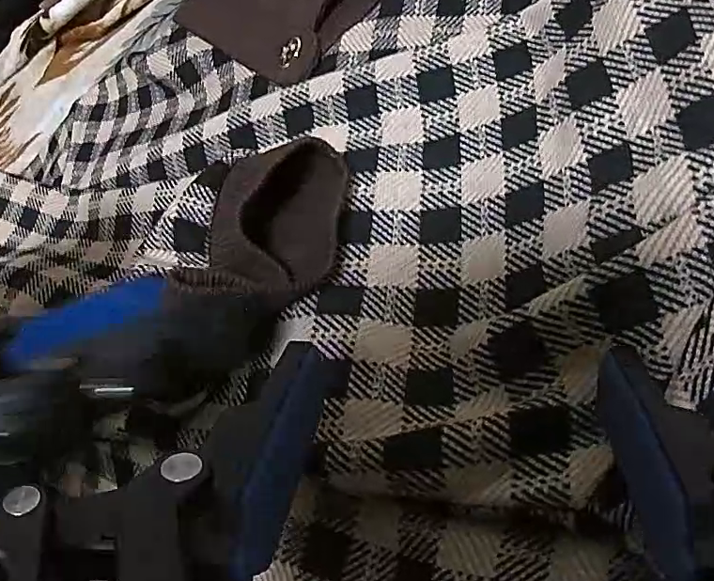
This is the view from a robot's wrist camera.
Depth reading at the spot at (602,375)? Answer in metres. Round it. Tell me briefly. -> It's roughly 0.11 metres from the lens.
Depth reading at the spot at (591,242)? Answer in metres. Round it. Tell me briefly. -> It's roughly 0.13 metres from the lens.
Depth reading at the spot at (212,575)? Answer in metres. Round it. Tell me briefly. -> It's roughly 0.07 metres from the lens.
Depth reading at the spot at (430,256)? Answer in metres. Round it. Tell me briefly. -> It's roughly 0.16 metres from the lens.
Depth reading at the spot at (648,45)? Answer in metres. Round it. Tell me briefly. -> It's roughly 0.12 metres from the lens.
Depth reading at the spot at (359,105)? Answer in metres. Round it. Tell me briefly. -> It's roughly 0.20 metres from the lens.
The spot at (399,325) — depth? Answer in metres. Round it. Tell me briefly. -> About 0.16 metres from the camera.
